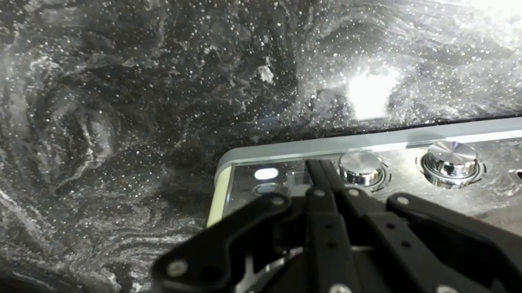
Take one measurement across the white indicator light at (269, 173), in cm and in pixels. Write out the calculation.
True size ≈ 1.7 cm
Endpoints: (254, 175), (278, 172)
Size in pixels = √((278 - 254)² + (175 - 172)²) = 24 px
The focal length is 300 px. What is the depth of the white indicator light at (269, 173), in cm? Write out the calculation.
Depth = focal length × true size / size in pixels = 300 × 1.7 / 24 = 21.2 cm
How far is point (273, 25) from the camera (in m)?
0.198
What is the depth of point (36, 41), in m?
0.209
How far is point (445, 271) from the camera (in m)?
0.075
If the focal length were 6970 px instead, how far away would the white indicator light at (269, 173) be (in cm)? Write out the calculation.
Depth = focal length × true size / size in pixels = 6970 × 1.7 / 24 = 493.7 cm
